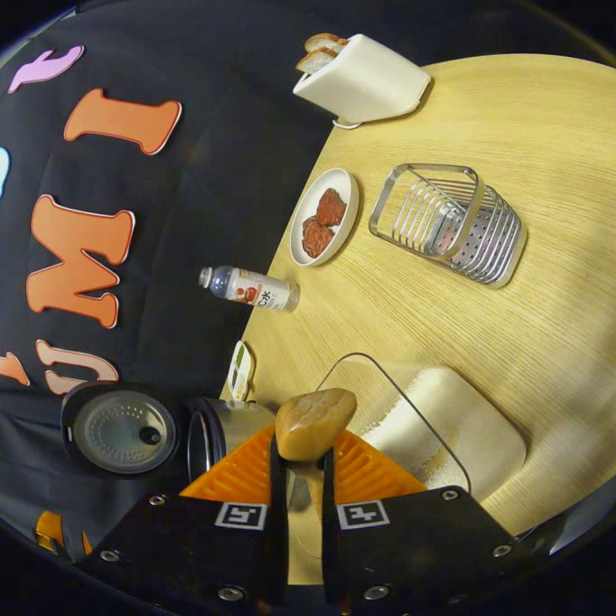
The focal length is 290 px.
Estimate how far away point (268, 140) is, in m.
0.620
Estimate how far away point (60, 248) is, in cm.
54.7
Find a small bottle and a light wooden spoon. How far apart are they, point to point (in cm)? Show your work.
Small bottle: at (251, 288), depth ≈ 50.6 cm
Light wooden spoon: at (312, 422), depth ≈ 9.7 cm
Offset in the image plane ≈ 11.2 cm
Depth offset = 50.6 − 9.7 = 40.9 cm
Straight-line distance = √(offset in the image plane² + depth offset²) = √(11.2² + 40.9²) = 42.4 cm
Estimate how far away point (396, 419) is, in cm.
25.9
